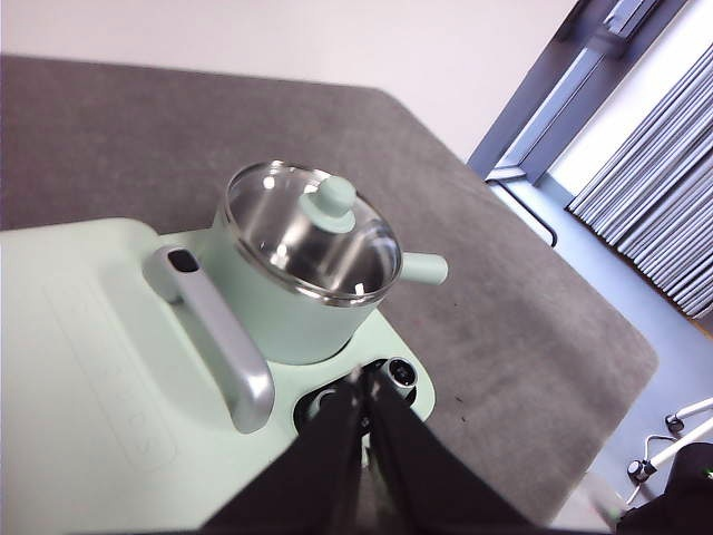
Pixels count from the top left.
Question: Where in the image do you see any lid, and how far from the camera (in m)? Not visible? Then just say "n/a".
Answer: 313,229, 0.391 m

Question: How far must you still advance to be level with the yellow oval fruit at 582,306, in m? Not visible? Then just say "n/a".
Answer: n/a

